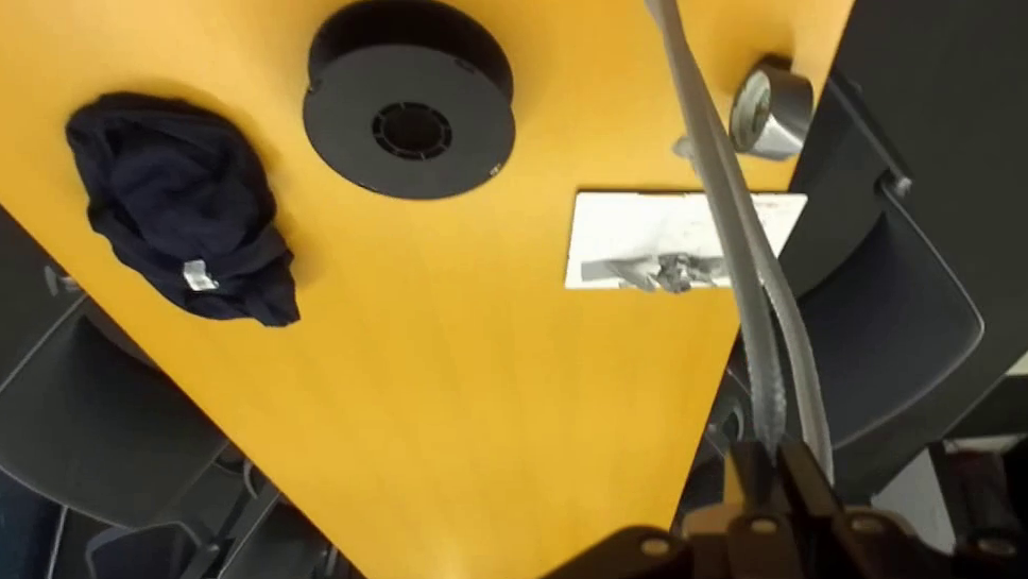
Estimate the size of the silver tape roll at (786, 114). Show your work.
Physical size ~ 9.1 cm
Opposite edges: (760, 157), (783, 67)
Size in pixels = sqrt((783 - 760)**2 + (157 - 67)**2) = 93 px
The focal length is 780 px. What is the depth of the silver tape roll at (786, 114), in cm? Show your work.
Depth = focal length * physical size / size in pixels = 780 * 9.1 / 93 = 76.3 cm
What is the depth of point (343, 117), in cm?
73.7
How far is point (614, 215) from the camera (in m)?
1.01
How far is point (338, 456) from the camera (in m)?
1.57
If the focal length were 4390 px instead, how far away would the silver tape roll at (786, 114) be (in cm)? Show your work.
Depth = focal length * physical size / size in pixels = 4390 * 9.1 / 93 = 429.6 cm
